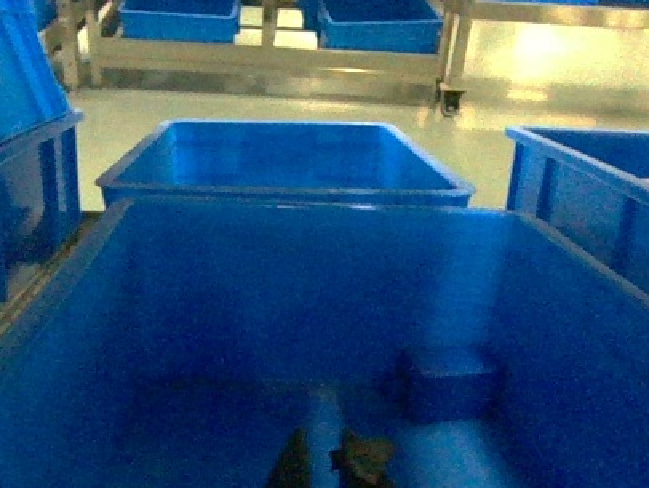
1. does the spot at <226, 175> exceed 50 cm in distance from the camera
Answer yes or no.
Yes
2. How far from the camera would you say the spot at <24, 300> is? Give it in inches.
Roughly 25.9 in.
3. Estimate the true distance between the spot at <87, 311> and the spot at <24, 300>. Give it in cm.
Estimated: 35.8 cm.
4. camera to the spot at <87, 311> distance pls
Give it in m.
The spot at <87, 311> sits about 0.351 m away.
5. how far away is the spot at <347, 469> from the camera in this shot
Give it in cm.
Looks like 8.7 cm.
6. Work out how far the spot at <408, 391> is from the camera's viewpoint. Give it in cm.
The depth is 49.8 cm.
